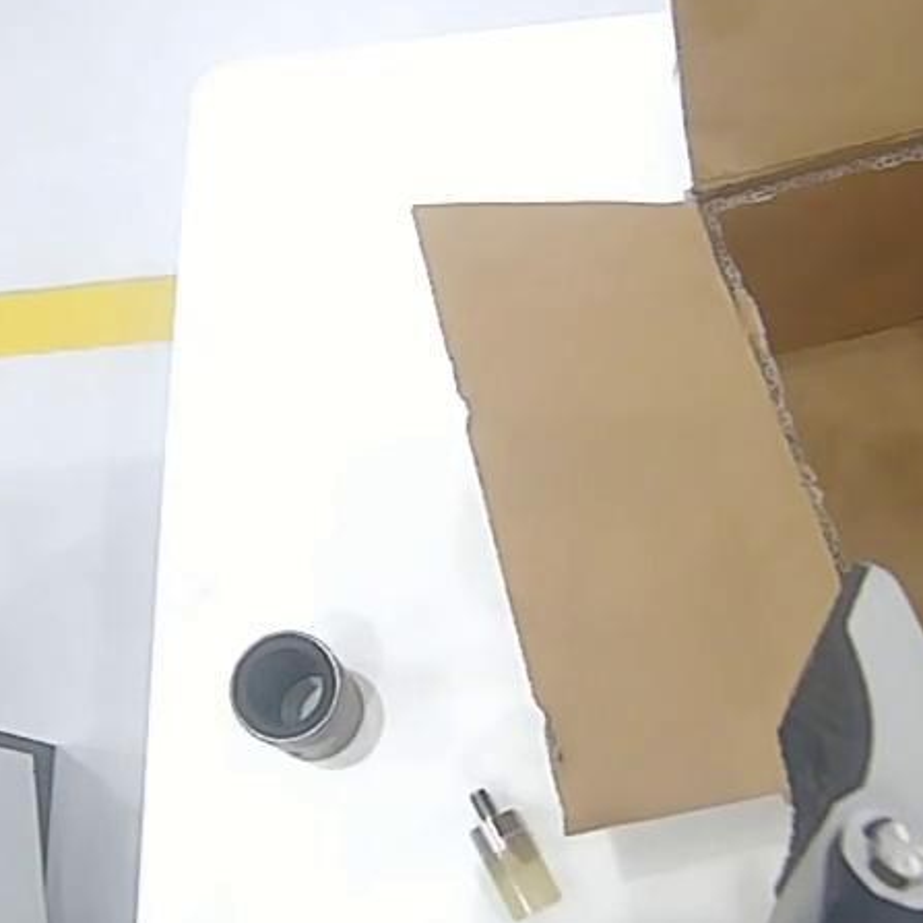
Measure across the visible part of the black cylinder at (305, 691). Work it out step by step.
Actual size ~ 4.9 cm
Opposite edges: (260, 740), (337, 659)
Apparent size = sqrt((337 - 260)**2 + (740 - 659)**2) = 112 px
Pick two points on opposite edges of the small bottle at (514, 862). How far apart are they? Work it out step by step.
Actual size ~ 6.3 cm
Opposite edges: (478, 789), (539, 911)
Apparent size = sqrt((539 - 478)**2 + (911 - 789)**2) = 136 px
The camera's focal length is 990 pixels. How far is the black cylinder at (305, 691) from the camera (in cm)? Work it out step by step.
Distance from the camera = focal length * actual size / apparent size = 990 * 4.9 / 112 = 43.3 cm
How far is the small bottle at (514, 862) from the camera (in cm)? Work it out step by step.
Distance from the camera = focal length * actual size / apparent size = 990 * 6.3 / 136 = 45.9 cm
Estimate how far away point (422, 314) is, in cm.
57.7
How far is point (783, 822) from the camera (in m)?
0.46
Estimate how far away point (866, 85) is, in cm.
37.3
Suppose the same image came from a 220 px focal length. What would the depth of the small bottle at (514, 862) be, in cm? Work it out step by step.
Distance from the camera = focal length * actual size / apparent size = 220 * 6.3 / 136 = 10.2 cm
